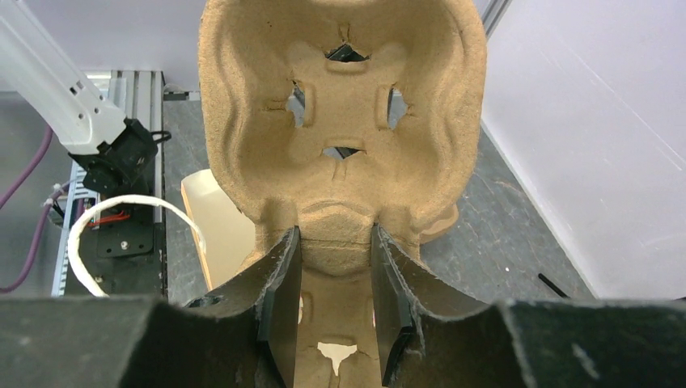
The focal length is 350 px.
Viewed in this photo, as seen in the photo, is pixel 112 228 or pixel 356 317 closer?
pixel 356 317

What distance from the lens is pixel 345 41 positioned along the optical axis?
5.93 inches

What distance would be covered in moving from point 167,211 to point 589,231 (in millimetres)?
755

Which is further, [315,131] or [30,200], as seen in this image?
[30,200]

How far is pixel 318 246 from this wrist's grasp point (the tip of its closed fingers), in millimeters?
10

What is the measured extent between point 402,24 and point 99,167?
1.411ft

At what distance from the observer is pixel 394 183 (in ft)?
0.523

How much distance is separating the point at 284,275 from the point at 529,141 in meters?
0.809

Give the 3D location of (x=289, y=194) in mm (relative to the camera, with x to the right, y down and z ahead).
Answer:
(-23, 0, 152)

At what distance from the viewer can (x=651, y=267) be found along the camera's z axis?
57.2cm

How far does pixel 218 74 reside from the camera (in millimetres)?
129

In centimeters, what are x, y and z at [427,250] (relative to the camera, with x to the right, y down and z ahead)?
(15.0, 9.7, 61.0)

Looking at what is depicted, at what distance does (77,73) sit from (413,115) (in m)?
0.399

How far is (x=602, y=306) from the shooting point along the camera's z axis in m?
0.034

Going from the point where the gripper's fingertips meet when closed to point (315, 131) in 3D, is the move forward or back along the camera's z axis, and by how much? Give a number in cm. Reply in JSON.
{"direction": "forward", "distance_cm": 2.1}

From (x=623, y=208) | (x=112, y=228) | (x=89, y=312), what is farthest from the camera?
(x=623, y=208)

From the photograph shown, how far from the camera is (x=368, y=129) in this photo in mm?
170

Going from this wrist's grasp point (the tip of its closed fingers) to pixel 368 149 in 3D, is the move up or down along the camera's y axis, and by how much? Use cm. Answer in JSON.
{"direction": "up", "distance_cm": 3.9}

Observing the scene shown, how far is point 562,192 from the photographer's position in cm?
70.2

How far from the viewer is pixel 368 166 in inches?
6.54

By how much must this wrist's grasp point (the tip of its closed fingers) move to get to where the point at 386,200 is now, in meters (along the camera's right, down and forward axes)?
(0.021, -0.014, 0.001)

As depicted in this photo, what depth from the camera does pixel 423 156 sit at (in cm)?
14.8

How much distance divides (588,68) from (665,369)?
0.777 metres

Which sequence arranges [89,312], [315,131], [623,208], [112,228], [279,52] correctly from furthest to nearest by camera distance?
[623,208]
[112,228]
[315,131]
[279,52]
[89,312]

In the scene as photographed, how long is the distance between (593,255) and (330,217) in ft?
2.340

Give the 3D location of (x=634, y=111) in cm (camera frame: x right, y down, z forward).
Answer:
(48.4, -13.9, 57.2)

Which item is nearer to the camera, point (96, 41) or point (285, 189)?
point (285, 189)
